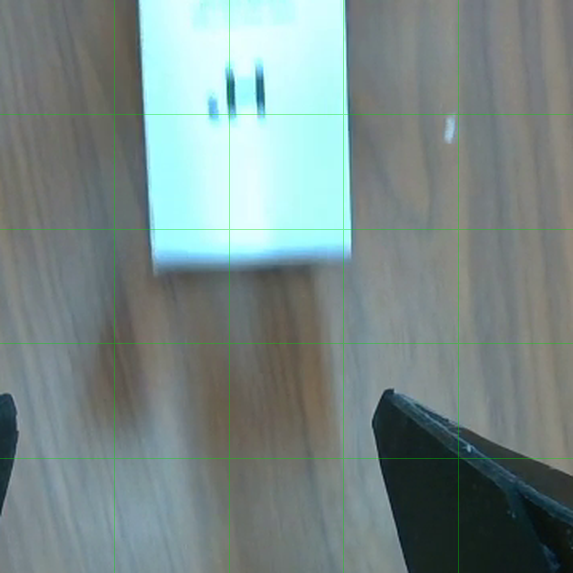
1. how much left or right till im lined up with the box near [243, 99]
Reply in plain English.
Maybe 1.3 cm right.
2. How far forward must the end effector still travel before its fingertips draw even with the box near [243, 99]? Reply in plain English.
Still 7.8 cm.
